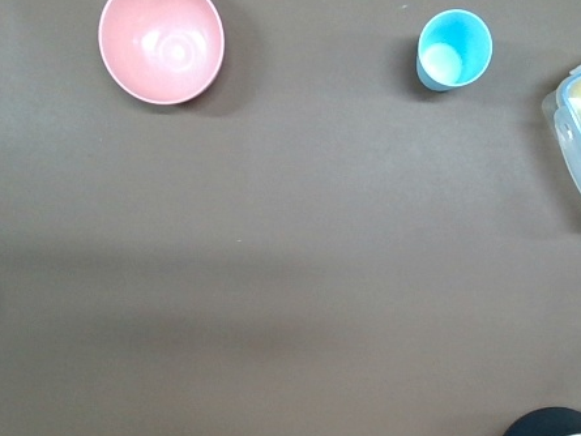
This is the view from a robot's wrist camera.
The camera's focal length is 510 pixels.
The physical width of the cup located at column 456, row 39 comes out to 82 millimeters.
